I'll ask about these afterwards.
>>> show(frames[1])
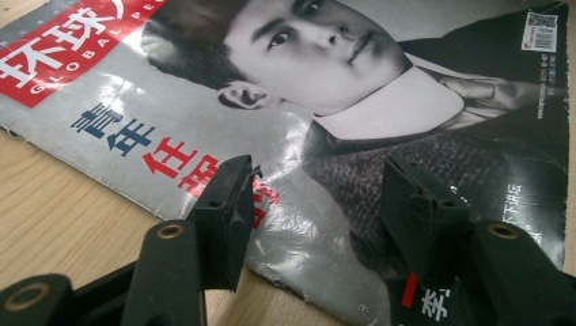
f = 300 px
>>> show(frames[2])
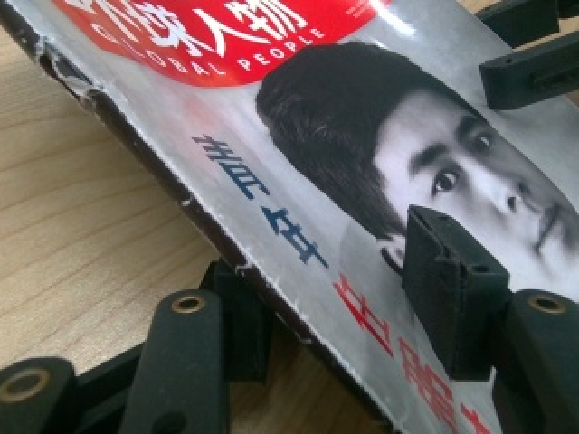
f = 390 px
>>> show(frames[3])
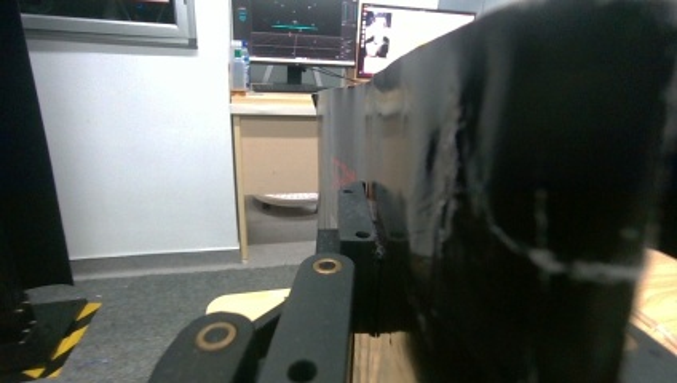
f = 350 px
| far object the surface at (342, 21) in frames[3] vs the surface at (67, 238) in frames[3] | surface at (342, 21) in frames[3] |
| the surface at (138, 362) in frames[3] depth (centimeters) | 105.7 |
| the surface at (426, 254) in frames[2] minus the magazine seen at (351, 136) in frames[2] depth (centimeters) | -4.9 |
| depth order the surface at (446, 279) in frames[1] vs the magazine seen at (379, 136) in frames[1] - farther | magazine seen at (379, 136) in frames[1] |
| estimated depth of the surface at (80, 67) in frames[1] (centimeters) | 14.9 |
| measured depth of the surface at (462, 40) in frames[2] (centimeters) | 19.4 |
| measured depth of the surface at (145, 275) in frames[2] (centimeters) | 10.3 |
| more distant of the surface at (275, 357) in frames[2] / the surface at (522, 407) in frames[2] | surface at (275, 357) in frames[2] |
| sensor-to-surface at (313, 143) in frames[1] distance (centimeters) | 12.7 |
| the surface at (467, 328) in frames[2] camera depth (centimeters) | 7.0 |
